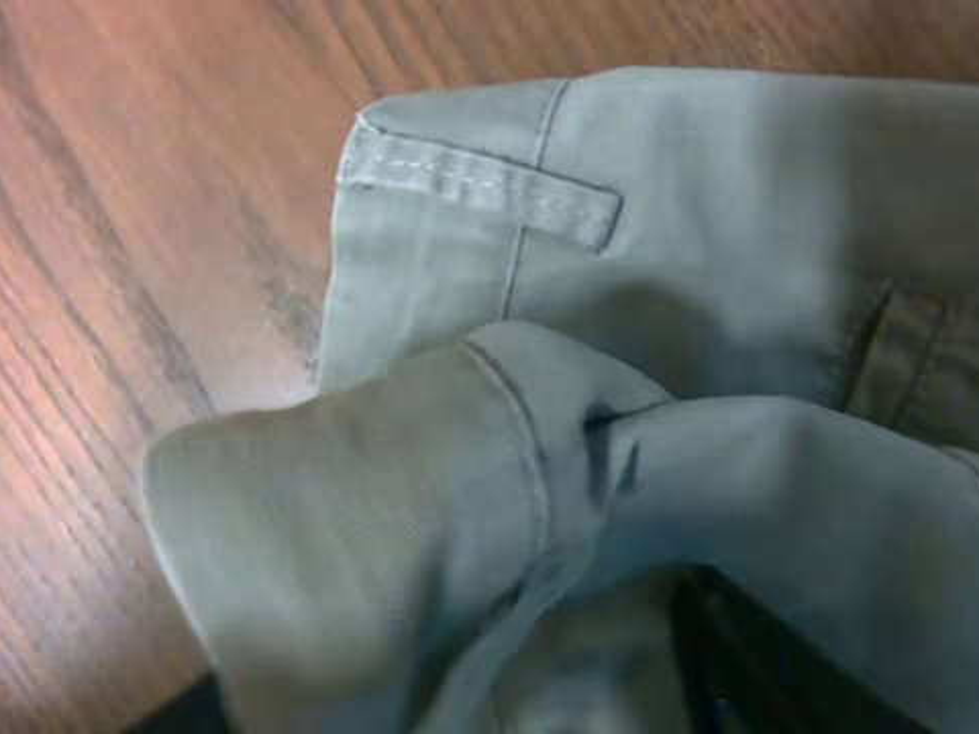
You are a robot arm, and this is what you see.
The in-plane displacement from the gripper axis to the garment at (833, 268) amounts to 59mm to the right and 35mm up.
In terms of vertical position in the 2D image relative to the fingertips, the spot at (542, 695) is further down.
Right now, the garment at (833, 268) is 83mm from the gripper tips.
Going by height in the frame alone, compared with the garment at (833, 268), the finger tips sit lower.
